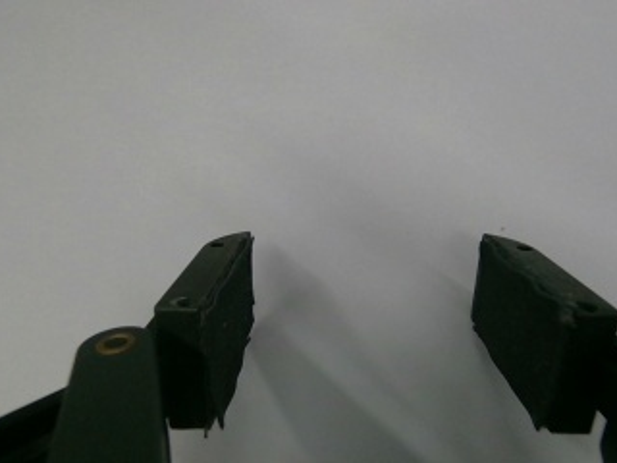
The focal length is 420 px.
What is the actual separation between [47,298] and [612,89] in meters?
0.193

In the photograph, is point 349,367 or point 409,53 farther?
point 409,53

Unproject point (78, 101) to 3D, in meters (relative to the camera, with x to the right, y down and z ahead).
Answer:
(-0.087, -0.049, 0.160)

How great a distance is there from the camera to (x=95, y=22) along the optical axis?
0.183 m

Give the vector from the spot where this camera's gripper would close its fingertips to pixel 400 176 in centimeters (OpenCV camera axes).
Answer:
(1.6, -2.6, 1.9)

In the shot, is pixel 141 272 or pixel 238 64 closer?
pixel 141 272

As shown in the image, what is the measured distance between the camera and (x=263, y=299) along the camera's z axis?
0.115 m

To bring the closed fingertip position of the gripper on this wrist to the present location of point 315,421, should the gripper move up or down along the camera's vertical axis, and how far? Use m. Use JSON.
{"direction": "down", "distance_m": 0.037}

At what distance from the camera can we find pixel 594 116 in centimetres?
13.6

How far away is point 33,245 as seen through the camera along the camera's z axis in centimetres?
13.0

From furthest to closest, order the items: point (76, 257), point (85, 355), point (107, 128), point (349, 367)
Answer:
point (107, 128) → point (76, 257) → point (349, 367) → point (85, 355)

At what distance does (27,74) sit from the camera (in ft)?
0.556

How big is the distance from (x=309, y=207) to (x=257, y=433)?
63 mm

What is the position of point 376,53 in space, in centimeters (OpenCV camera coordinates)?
(2.6, -6.8, 15.9)

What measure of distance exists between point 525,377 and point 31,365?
119 mm

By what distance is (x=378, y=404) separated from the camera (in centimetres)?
10.0

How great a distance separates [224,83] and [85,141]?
5.3 cm

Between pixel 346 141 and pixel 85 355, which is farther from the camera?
pixel 346 141

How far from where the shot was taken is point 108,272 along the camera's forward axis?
123mm

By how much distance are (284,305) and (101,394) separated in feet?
0.203

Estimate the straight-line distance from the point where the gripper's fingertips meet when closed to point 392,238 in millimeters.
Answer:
16

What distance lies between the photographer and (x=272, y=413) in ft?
0.331

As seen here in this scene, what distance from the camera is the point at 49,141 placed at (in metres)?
0.151

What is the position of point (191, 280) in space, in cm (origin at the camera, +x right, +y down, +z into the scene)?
(-2.1, 0.9, 7.5)

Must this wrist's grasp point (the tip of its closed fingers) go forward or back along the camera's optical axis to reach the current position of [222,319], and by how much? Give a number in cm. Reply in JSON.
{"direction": "back", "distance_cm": 3.7}

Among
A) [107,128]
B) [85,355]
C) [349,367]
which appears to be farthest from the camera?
[107,128]

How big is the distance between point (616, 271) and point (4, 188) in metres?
0.189
